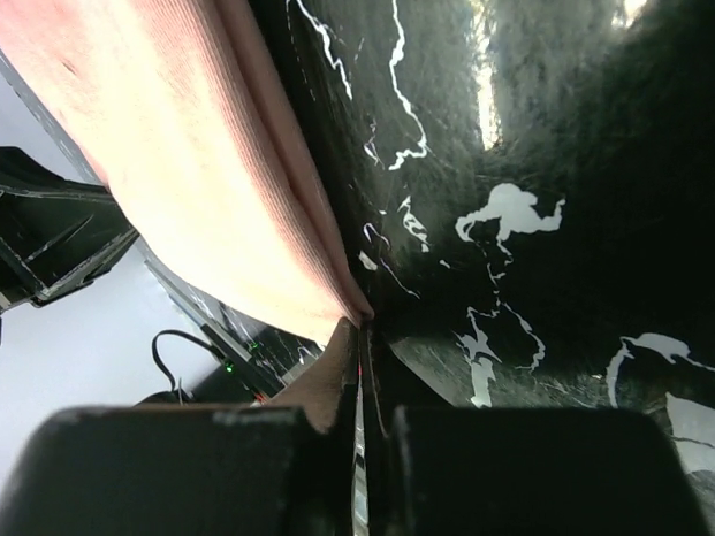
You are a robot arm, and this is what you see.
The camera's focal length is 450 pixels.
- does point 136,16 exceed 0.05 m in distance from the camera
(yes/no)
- yes
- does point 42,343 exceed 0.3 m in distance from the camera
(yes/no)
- yes
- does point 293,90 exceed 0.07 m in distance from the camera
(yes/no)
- yes
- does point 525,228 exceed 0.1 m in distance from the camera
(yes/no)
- no
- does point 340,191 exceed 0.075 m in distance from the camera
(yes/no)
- yes
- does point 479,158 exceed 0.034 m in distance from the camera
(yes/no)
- yes
